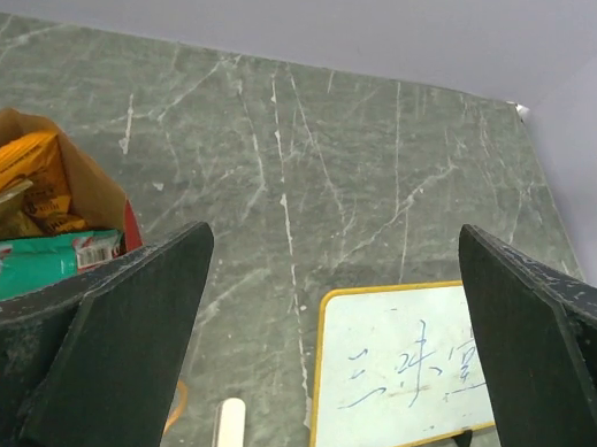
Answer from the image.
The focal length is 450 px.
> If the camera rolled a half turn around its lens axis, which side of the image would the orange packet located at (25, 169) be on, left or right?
right
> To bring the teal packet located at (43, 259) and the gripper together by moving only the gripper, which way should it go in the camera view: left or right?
left
